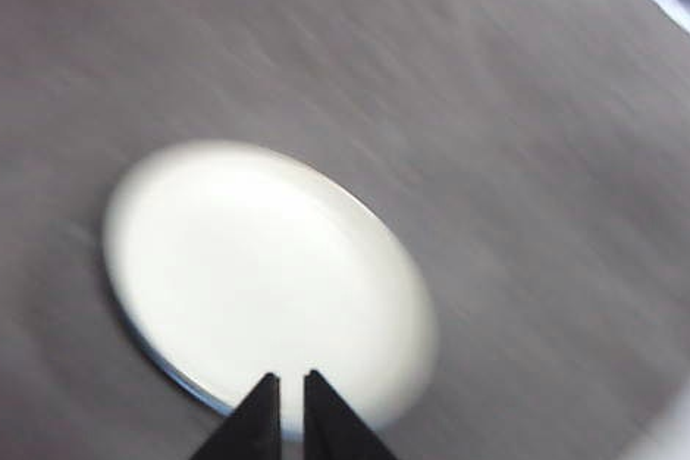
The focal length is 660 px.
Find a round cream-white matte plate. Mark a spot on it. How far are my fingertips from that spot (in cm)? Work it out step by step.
Where the fingertips would meet: pixel (298, 392), depth ≈ 12.3 cm
Round cream-white matte plate: pixel (264, 282), depth ≈ 45.2 cm
Forward = object depth − fingertip depth = 45.2 − 12.3 = 32.9 cm
Right of the fingertips ≈ -2.0 cm
Down from the fingertips ≈ 0.5 cm
Straight-line distance = √(forward² + right² + down²) = √(32.9² + (-2.0)² + 0.5²) = 33.0 cm
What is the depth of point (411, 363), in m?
0.46
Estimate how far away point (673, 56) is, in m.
0.89
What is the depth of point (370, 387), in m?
0.43
